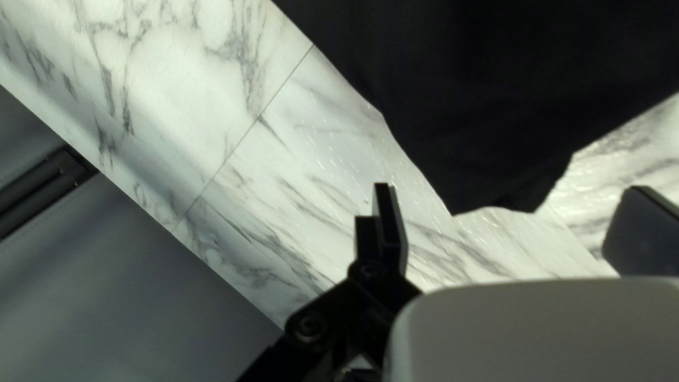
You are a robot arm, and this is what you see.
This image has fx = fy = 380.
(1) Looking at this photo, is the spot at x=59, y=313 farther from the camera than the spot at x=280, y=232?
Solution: yep
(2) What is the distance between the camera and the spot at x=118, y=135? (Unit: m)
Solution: around 0.414 meters
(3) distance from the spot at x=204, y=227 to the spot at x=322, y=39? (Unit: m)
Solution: around 0.333 meters
